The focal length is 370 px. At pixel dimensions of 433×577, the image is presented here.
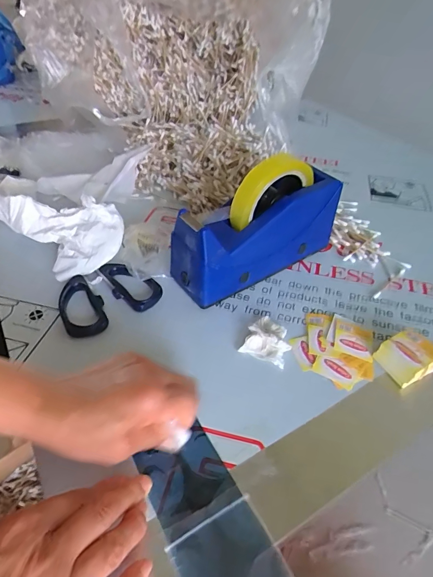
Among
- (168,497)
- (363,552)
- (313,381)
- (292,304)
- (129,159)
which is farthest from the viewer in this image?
(363,552)

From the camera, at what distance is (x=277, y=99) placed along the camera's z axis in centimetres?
65.1

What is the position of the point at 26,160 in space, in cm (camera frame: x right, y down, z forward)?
(-31.6, -21.4, 61.0)

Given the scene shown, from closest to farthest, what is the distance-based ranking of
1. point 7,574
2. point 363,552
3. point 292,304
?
point 7,574 → point 292,304 → point 363,552

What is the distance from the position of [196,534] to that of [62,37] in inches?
32.73

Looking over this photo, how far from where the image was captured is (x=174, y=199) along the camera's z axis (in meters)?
0.558

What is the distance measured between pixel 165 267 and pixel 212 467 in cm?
22.4

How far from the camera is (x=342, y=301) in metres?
0.427

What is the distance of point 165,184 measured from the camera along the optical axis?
58.0 cm

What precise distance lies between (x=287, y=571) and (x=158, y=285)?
283 millimetres

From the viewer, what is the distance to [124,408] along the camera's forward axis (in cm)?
24.6

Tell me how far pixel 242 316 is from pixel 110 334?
5.63 inches

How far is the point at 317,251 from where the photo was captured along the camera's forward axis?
1.562 feet

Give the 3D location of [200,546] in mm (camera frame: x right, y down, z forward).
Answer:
(-11, 175, 249)

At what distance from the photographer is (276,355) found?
360 millimetres

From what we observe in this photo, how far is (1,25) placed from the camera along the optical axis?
2.858ft

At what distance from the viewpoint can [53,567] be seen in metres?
0.192

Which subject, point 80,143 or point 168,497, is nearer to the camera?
point 168,497

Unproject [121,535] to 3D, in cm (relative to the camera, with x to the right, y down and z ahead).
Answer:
(-5.8, 15.1, 22.4)

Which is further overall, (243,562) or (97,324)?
(97,324)

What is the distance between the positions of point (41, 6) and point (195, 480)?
86.8 cm

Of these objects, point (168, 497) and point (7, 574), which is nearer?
point (7, 574)

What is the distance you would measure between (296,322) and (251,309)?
0.168 feet
